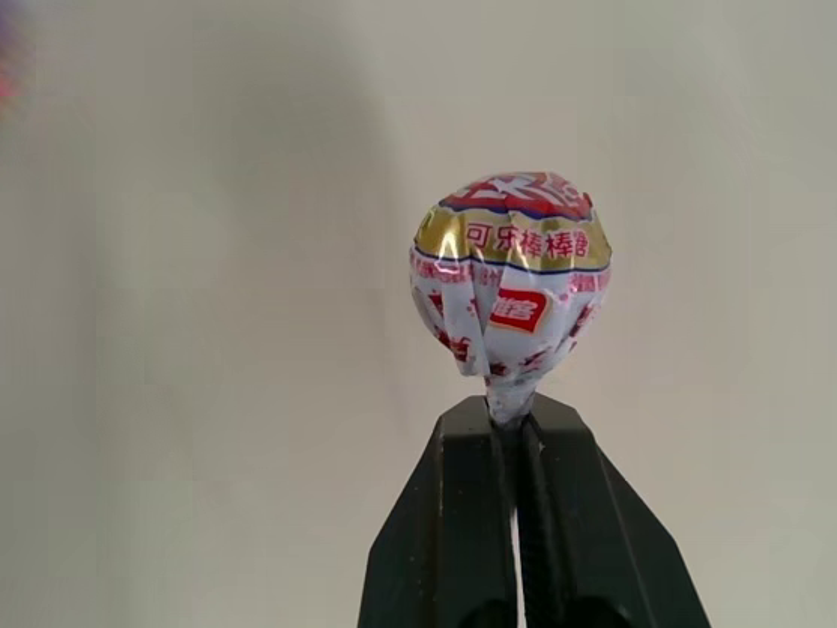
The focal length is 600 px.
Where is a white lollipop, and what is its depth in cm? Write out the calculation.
Location: (511, 265)
Opposite edges: (437, 339), (598, 219)
Size in the image = sqrt((598 - 437)^2 + (339 - 219)^2) = 201 px
True size: about 2.7 cm
Depth = focal length * true size / size in the image = 600 * 2.7 / 201 = 8.1 cm
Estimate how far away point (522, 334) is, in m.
0.075
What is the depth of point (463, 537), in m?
0.064
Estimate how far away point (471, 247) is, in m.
0.075
